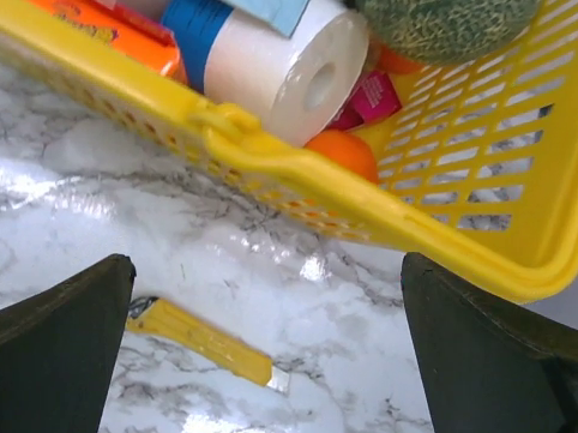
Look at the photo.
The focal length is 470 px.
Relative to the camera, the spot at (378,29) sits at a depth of 287 mm.
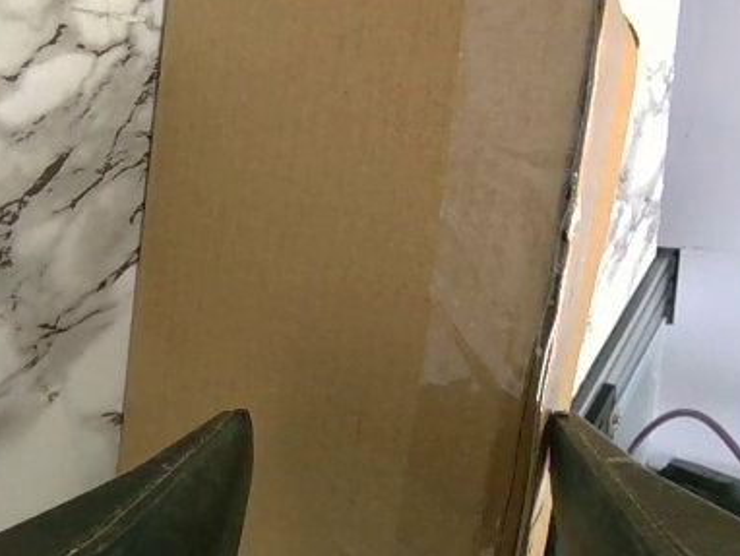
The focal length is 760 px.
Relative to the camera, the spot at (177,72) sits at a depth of 172 mm.
